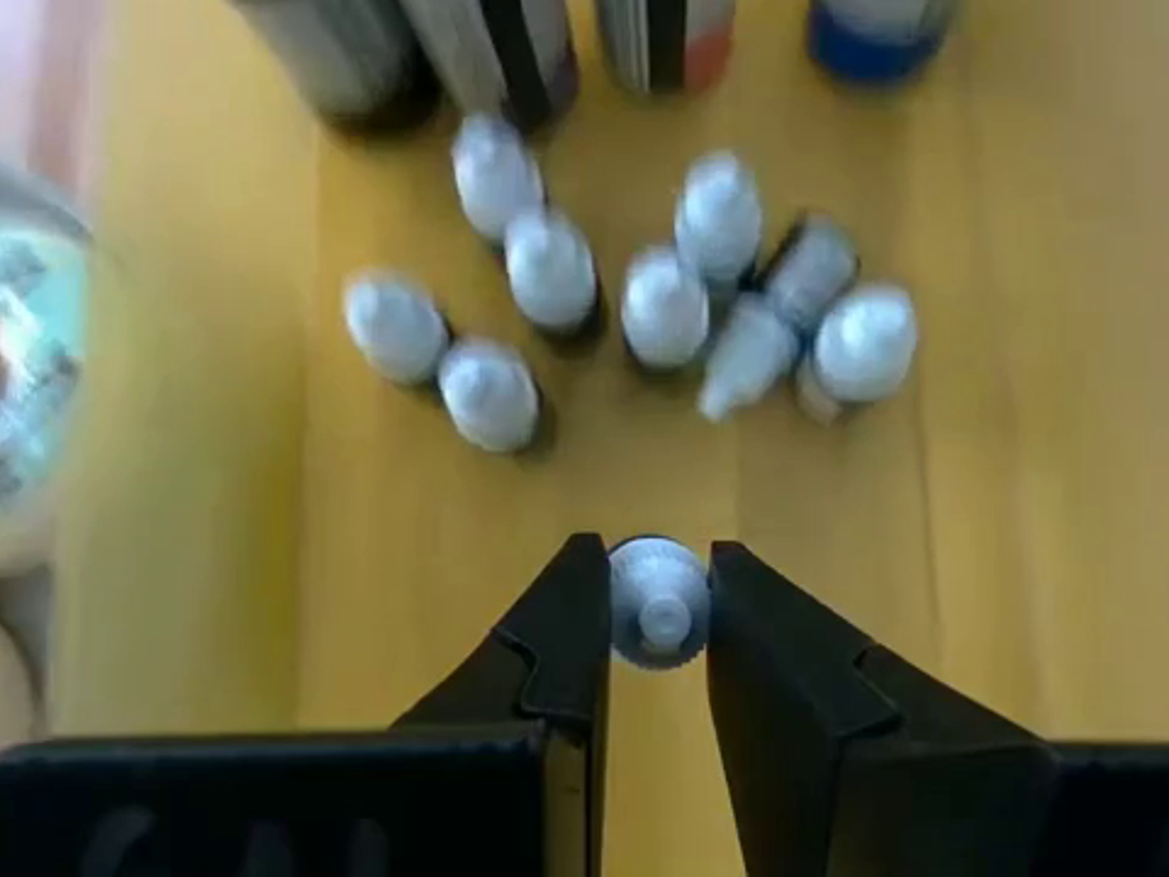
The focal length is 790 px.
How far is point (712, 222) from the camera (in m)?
0.151
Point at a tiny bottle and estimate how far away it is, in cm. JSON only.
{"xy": [395, 325], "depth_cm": 15.3}
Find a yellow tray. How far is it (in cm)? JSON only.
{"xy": [1028, 520], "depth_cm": 17.6}
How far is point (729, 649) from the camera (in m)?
0.089
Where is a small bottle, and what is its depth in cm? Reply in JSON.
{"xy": [856, 366], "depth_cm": 14.8}
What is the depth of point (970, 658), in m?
0.172
